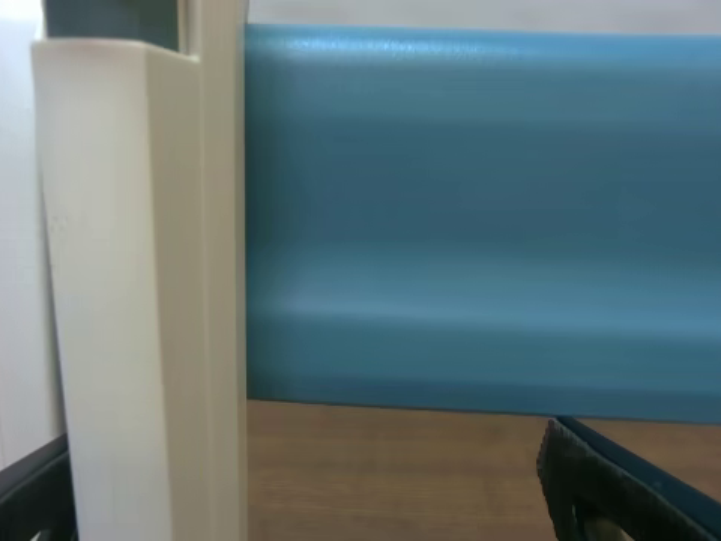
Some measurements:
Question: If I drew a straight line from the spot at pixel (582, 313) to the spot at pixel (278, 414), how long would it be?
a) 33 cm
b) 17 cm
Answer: a)

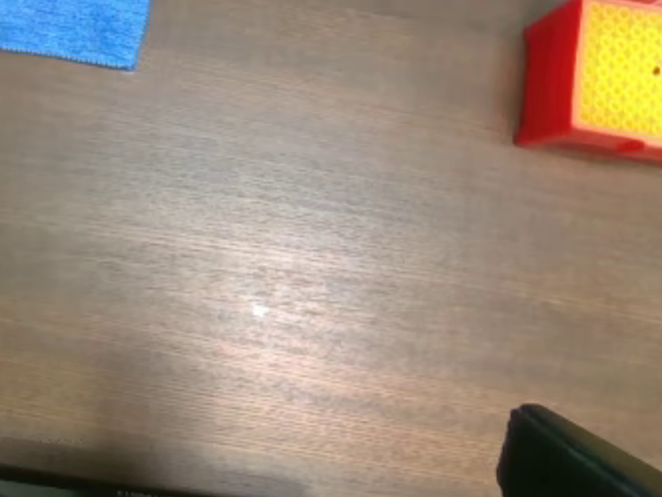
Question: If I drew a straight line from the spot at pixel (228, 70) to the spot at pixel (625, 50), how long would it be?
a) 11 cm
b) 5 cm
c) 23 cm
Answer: c)

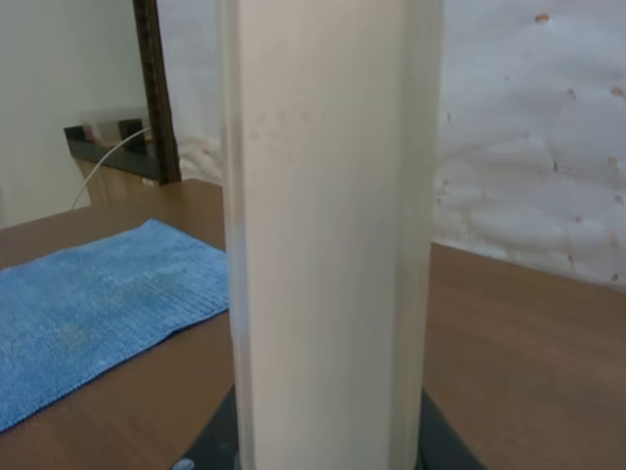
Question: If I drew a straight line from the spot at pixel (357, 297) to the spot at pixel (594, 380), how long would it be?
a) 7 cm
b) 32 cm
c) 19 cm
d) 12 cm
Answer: b)

